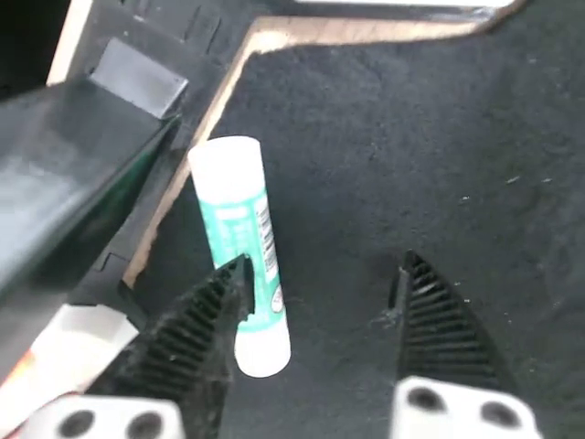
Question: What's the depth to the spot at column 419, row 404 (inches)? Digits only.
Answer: 3.0

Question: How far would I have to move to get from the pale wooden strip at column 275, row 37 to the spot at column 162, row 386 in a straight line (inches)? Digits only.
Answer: 3.7

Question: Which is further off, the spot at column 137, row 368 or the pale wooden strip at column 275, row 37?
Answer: pale wooden strip at column 275, row 37

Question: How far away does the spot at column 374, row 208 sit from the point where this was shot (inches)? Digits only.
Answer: 5.5

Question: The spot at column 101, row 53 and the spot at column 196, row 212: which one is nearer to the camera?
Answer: spot at column 101, row 53

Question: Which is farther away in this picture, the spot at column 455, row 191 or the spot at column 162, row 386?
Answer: spot at column 455, row 191

